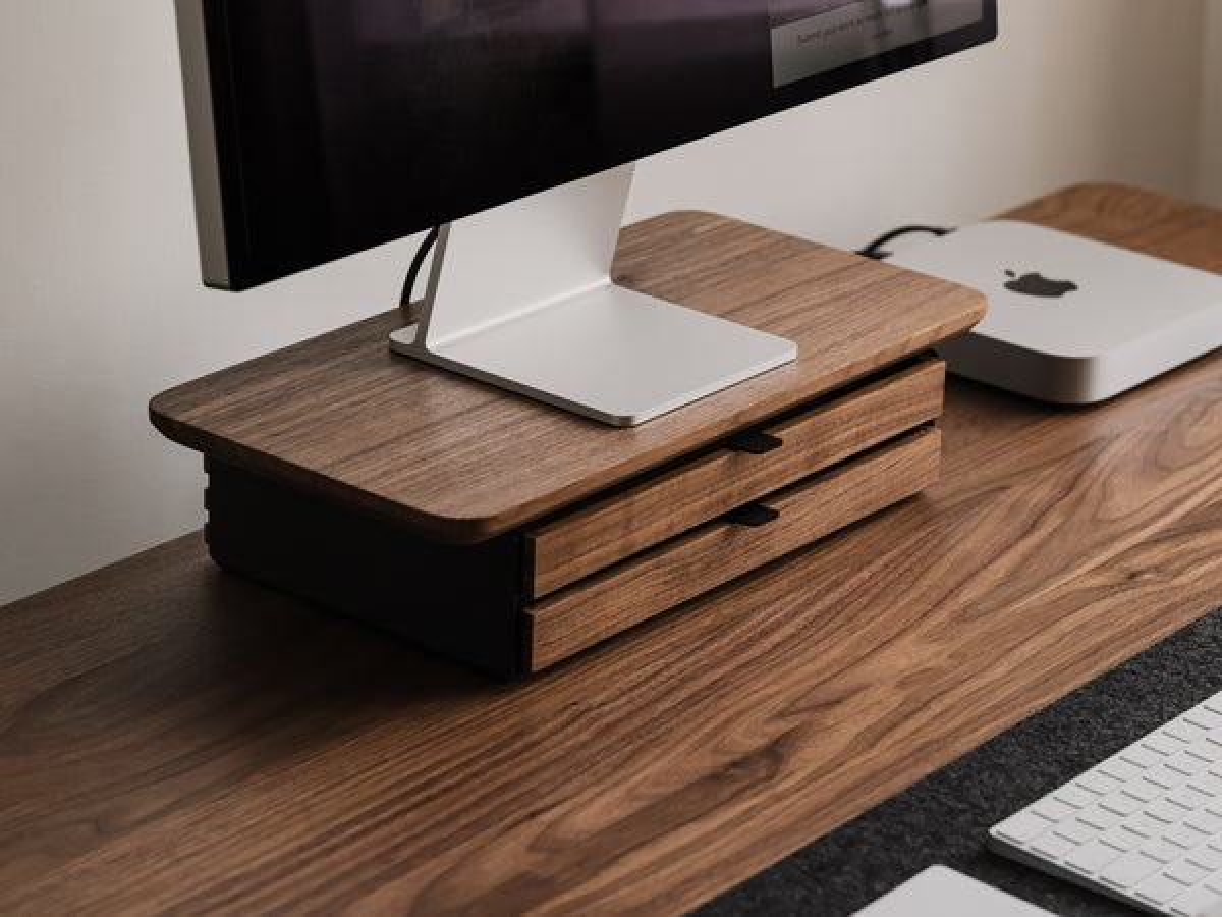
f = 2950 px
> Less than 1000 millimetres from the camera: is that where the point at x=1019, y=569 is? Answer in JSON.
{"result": false}
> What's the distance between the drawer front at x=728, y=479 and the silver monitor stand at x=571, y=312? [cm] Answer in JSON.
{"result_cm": 15.5}
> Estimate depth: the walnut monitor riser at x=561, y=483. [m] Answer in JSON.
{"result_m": 1.627}
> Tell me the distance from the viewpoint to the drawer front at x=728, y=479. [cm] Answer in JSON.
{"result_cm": 174.1}
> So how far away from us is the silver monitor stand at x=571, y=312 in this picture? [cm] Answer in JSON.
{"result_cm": 181.1}
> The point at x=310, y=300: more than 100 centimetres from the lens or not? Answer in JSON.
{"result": true}
